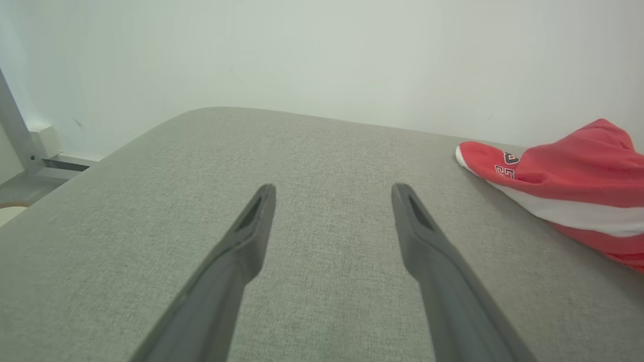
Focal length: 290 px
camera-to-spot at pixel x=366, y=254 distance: 235 millimetres
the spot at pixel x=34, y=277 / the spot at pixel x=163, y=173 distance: 143 millimetres
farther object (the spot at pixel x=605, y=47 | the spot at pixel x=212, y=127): the spot at pixel x=605, y=47
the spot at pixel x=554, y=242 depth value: 257 millimetres
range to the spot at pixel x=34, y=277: 207 millimetres
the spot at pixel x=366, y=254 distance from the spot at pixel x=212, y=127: 312 millimetres
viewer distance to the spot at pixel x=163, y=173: 318 millimetres
